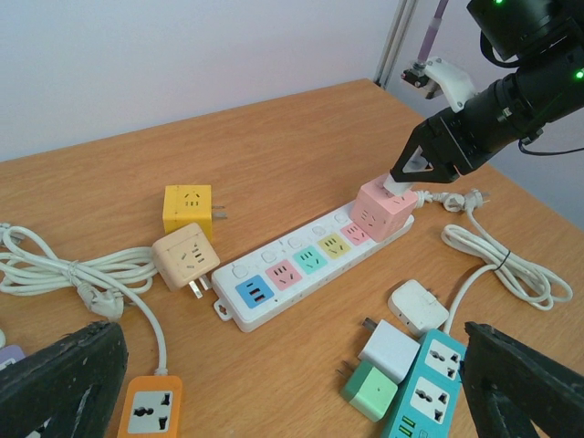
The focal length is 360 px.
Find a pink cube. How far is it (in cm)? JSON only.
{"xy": [380, 212], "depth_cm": 45.5}
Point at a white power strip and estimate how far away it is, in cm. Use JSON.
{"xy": [270, 278], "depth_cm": 42.4}
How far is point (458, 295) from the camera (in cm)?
46.4
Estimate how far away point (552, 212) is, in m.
0.631
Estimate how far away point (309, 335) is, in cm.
41.5
